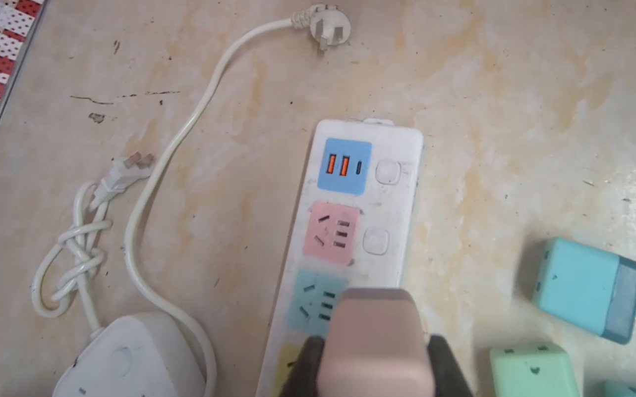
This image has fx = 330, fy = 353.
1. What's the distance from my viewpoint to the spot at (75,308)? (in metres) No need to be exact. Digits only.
0.34
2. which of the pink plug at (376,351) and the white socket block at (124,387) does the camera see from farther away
white socket block
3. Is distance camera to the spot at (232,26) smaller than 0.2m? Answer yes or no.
No.
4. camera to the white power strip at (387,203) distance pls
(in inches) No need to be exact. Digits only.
8
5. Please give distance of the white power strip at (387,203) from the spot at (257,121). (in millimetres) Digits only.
146
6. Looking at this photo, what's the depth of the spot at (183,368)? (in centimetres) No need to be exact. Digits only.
27
